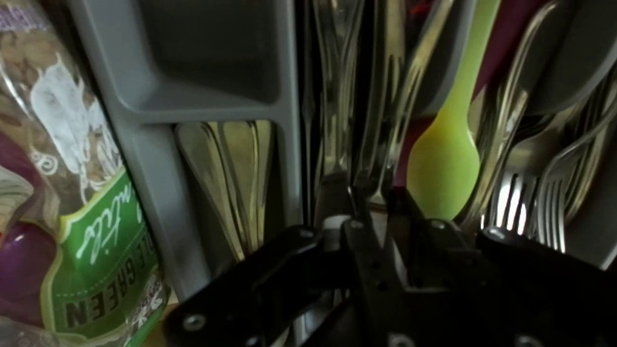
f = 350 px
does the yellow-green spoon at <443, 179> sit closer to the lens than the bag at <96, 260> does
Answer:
no
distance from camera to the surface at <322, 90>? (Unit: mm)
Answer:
Roughly 163mm.
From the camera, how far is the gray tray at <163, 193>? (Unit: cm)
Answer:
The camera is 17.3cm from the gray tray at <163, 193>.
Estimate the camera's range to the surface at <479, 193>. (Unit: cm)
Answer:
Roughly 19.9cm from the viewpoint.
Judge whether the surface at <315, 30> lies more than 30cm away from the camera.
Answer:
no
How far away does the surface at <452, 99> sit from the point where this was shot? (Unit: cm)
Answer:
It's 16.0cm away.
